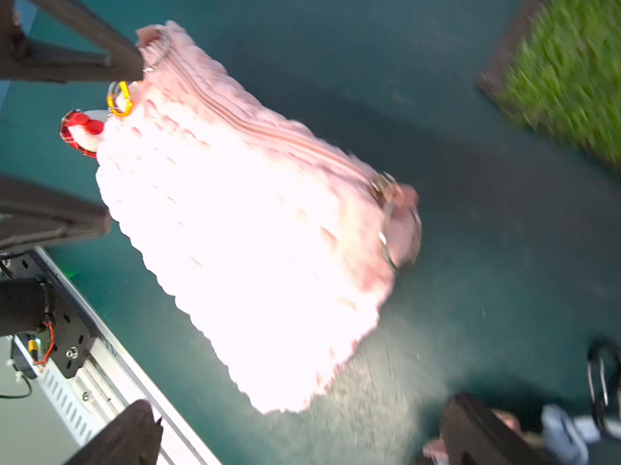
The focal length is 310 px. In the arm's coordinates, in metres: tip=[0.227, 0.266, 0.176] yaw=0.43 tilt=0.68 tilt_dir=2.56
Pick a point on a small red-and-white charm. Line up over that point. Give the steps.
Small red-and-white charm: at (85, 131)
Spot straight below the gripper: (381, 335)
Error right in the image ≈ -0.254 m
Error up in the image ≈ 0.167 m
Image right, in the arm's axes = (cos(yaw), sin(yaw)) = (cos(0.43), sin(0.43)) = (0.909, 0.417)
Image up, in the arm's axes = (-sin(yaw), cos(yaw)) = (-0.417, 0.909)
Move = error right × image right + error up × image up = -0.254 × (0.909, 0.417) + 0.167 × (-0.417, 0.909) = (-0.301, 0.046) m
New position = tip + move = (0.227, 0.266) + (-0.301, 0.046) = (-0.074, 0.312) m
Distance to move = √((-0.301)² + 0.046²) = 0.304 m
Lined up before the move (within 0.02 m)? 0.304 ≥ 0.02, so no
